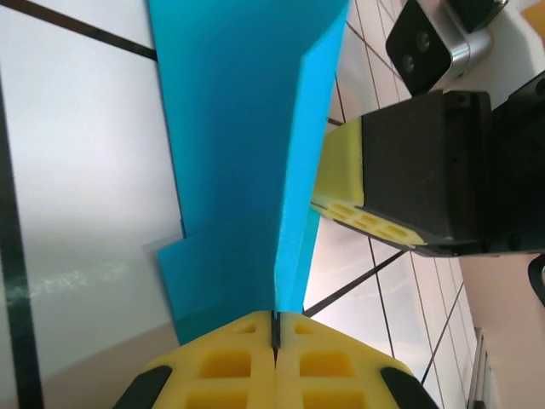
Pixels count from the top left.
Prompt: depth from camera for the spot at pixel 363,80
Response: Approx. 29.1 cm

Prompt: Is the spot at pixel 443,213 less than 6 cm away from where the picture was taken?
Response: No

Prompt: Looking at this photo, what's the depth of the spot at pixel 431,76?
Response: Approx. 16.9 cm

Prompt: Quick one: depth of the spot at pixel 102,50?
Response: Approx. 9.1 cm

Prompt: What depth does the camera see the spot at pixel 276,269 at?
Response: Approx. 8.6 cm

Prompt: how far behind the spot at pixel 134,273, depth-wise, is the spot at pixel 508,293?
Response: Approx. 48.5 cm

